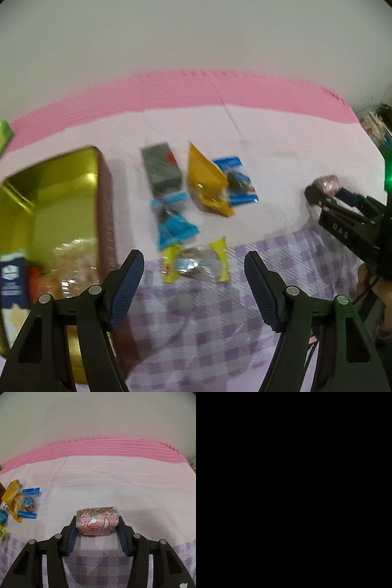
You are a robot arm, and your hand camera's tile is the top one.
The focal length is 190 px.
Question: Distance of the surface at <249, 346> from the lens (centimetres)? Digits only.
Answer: 12.9

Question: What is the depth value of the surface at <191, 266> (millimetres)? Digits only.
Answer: 165

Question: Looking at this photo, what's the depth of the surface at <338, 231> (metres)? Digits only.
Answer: 0.127

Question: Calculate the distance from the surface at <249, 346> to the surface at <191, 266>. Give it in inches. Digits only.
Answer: 4.0

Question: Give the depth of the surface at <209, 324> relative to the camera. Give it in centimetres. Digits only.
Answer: 13.8

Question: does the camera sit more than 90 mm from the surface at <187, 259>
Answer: yep

